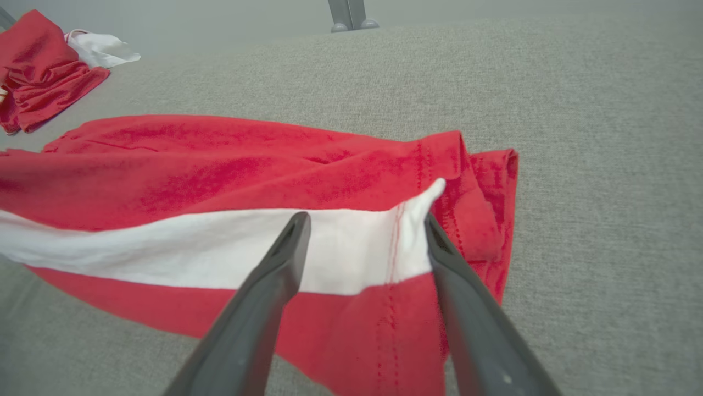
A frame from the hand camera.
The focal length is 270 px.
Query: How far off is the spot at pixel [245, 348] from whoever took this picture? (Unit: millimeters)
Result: It's 60 mm away.
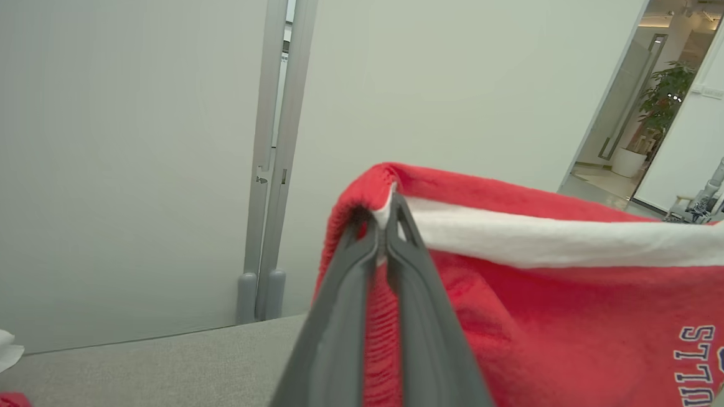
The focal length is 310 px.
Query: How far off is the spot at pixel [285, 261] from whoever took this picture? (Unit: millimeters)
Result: It's 741 mm away.
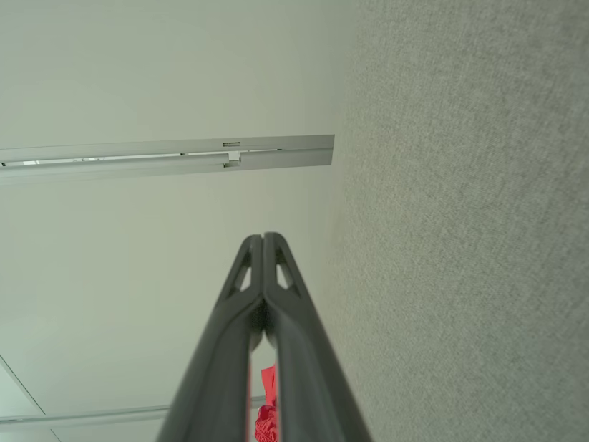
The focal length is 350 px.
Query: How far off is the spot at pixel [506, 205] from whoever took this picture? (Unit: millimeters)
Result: It's 172 mm away.
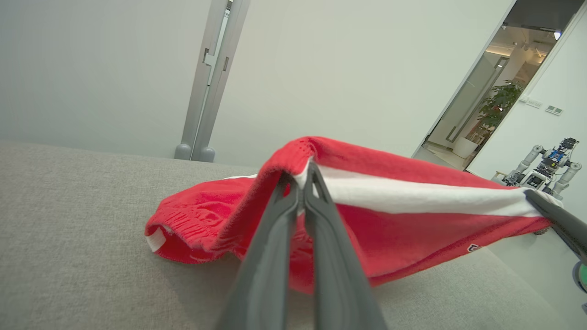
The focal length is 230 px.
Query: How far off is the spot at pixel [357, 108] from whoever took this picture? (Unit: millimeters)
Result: It's 811 mm away.
